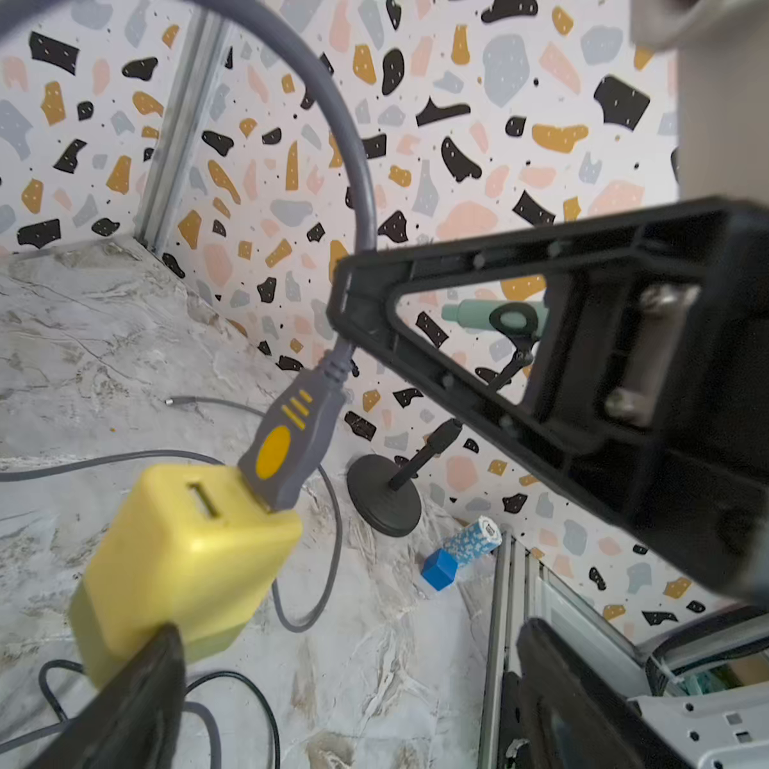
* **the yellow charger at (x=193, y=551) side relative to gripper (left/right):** Left.
